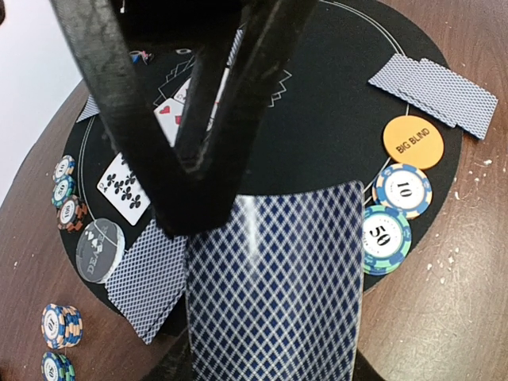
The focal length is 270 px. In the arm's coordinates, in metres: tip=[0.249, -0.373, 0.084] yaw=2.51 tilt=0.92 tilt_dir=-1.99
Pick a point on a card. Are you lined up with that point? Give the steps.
Card: at (119, 186)
Going straight down, the gripper lands at: (293, 331)
Error right in the picture ≈ -0.163 m
Error up in the picture ≈ 0.123 m
Picture right, in the arm's axes = (cos(yaw), sin(yaw)) = (cos(2.51), sin(2.51)) = (-0.807, 0.590)
Picture up, in the arm's axes = (-sin(yaw), cos(yaw)) = (-0.590, -0.807)
Move = error right * picture right + error up * picture up = -0.163 * (-0.807, 0.590) + 0.123 * (-0.590, -0.807) = (0.059, -0.195) m
New position = tip + move = (0.249, -0.373) + (0.059, -0.195) = (0.308, -0.568) m
Length of the move = sqrt(0.059^2 + (-0.195)^2) = 0.204 m
Lined up (within 0.02 m)? 0.204 >= 0.02, so no
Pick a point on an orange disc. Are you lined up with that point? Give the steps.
Orange disc: at (413, 142)
Going straight down, the gripper lands at: (293, 331)
Error right in the picture ≈ 0.099 m
Error up in the picture ≈ 0.122 m
Picture right, in the arm's axes = (cos(yaw), sin(yaw)) = (cos(2.51), sin(2.51)) = (-0.807, 0.590)
Picture up, in the arm's axes = (-sin(yaw), cos(yaw)) = (-0.590, -0.807)
Move = error right * picture right + error up * picture up = 0.099 * (-0.807, 0.590) + 0.122 * (-0.590, -0.807) = (-0.152, -0.040) m
New position = tip + move = (0.249, -0.373) + (-0.152, -0.040) = (0.097, -0.413) m
Length of the move = sqrt((-0.152)^2 + (-0.040)^2) = 0.157 m
Lined up (within 0.02 m)? 0.157 >= 0.02, so no
